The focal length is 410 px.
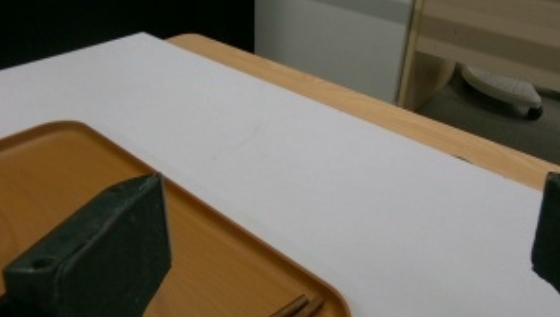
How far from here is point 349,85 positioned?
1.70 m

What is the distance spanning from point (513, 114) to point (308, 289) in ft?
5.83

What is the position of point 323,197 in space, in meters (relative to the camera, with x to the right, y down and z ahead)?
(0.039, 0.035, 0.364)

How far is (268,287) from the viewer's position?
0.28 metres

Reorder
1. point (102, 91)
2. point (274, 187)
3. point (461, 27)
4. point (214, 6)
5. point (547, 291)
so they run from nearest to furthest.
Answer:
point (547, 291), point (274, 187), point (102, 91), point (461, 27), point (214, 6)

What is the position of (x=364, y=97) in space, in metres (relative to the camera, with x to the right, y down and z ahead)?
(0.120, -0.086, 0.569)

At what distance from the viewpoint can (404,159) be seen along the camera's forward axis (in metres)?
0.41

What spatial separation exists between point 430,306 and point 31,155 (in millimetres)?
385

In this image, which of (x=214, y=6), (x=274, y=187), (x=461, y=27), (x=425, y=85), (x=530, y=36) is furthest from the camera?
(x=425, y=85)

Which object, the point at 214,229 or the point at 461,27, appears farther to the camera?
the point at 461,27

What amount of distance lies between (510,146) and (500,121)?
0.634 ft

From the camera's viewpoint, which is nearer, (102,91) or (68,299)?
(68,299)

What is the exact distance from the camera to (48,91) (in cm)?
53.1

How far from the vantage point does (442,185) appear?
0.38 meters

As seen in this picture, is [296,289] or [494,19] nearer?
[296,289]

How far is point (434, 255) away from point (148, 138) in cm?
30.7

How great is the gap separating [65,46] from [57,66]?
0.63 meters

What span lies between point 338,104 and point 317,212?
0.24m

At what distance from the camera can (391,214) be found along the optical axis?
34.5 centimetres

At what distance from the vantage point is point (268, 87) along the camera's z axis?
0.55m

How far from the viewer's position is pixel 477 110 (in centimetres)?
174.4

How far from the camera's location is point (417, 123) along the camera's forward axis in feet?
1.68

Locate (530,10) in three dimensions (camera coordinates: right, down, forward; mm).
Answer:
(753, -446, 1167)
